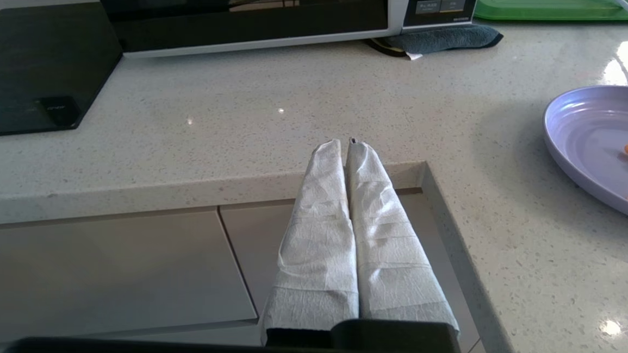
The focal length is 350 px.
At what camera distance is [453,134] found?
373mm

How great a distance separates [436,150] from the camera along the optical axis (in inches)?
14.04

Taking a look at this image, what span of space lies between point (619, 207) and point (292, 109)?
0.320 meters

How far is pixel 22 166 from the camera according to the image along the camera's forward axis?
1.239 feet

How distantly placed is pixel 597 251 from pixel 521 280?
0.072 meters

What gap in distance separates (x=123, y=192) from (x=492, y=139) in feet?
1.248

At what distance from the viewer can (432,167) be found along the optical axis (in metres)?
0.340

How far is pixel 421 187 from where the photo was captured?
1.181ft

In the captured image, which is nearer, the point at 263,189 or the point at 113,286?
the point at 263,189

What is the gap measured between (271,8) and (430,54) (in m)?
0.232

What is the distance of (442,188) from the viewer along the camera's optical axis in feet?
1.057

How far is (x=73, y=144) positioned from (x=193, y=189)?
0.575 ft

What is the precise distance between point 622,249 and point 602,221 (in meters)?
0.026

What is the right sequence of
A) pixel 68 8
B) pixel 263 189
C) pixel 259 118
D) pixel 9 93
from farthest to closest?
pixel 68 8
pixel 9 93
pixel 259 118
pixel 263 189

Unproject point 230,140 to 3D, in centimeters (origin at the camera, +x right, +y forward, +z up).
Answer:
(-9.3, 38.5, 4.0)

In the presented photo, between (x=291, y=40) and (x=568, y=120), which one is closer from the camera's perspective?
(x=568, y=120)

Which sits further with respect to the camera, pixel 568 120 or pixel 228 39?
pixel 228 39

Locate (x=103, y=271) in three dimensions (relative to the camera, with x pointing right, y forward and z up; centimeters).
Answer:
(-25.8, 42.2, -11.7)

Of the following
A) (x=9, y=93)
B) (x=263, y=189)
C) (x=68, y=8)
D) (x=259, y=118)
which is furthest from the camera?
(x=68, y=8)

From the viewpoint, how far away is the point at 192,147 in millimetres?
380

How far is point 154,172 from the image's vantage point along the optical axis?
357 mm

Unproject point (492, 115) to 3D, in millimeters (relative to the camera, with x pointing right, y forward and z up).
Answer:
(199, 393, 69)

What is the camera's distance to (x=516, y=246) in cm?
28.2
